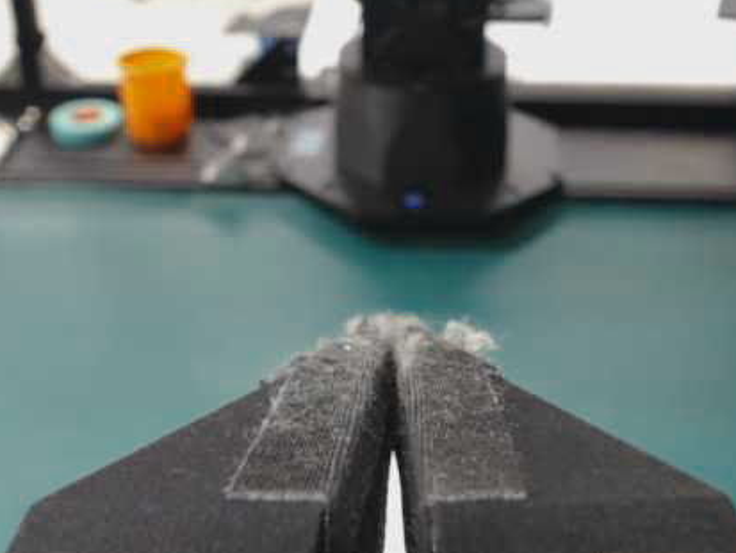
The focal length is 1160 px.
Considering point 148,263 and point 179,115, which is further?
point 179,115

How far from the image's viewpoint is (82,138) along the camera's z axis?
0.88m

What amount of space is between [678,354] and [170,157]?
410 millimetres

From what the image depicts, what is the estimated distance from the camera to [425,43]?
702 millimetres

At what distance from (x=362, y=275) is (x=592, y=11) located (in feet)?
1.73

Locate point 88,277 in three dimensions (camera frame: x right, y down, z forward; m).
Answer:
(-0.172, 0.001, 0.719)

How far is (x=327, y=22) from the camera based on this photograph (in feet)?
3.52

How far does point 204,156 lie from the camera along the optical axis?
0.87 m

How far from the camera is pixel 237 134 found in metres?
0.87

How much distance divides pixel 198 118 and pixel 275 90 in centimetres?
6.5

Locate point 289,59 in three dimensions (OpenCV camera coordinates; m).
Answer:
(-0.066, -0.182, 0.985)

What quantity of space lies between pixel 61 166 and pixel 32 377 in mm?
261

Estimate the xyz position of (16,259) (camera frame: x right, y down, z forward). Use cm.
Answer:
(-22.1, -1.0, 73.8)

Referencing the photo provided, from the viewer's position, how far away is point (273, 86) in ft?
3.06

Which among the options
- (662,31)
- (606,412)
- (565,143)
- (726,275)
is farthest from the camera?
(662,31)

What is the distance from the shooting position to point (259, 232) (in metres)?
0.77

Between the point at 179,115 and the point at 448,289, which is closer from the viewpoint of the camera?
the point at 448,289

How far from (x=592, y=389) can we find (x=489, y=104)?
0.690ft

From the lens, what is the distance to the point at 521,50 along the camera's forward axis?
101.5cm

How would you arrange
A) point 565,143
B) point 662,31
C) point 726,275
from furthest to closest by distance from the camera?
point 662,31, point 565,143, point 726,275

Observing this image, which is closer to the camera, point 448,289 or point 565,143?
point 448,289

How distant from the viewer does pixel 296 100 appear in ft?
3.03

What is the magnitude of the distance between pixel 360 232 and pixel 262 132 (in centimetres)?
14.9
